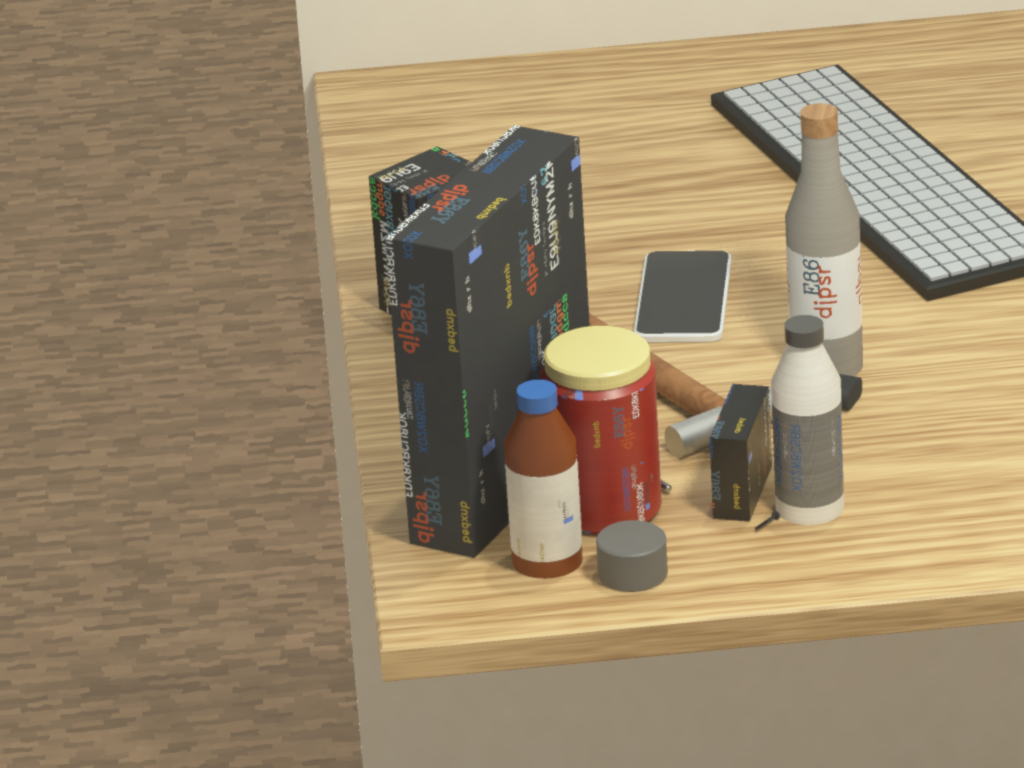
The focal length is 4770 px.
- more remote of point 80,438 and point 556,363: Point 80,438.
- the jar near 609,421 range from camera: 3.65 m.
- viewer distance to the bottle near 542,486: 3.61 m.
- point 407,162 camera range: 4.00 m.
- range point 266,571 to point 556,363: 1.79 m.
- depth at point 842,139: 4.24 m.
